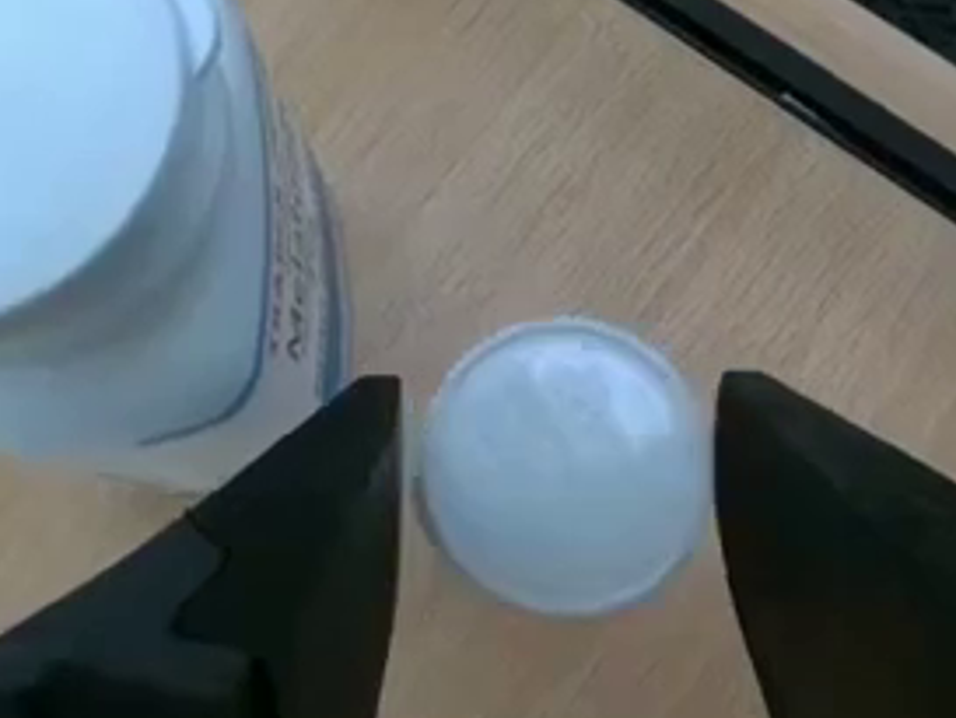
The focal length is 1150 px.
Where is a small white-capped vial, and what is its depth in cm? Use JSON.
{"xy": [562, 464], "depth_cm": 9.8}
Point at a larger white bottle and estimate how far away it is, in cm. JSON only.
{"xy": [40, 169], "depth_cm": 9.0}
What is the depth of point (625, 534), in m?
0.095
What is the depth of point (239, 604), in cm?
6.4
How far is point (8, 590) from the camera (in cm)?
16.3
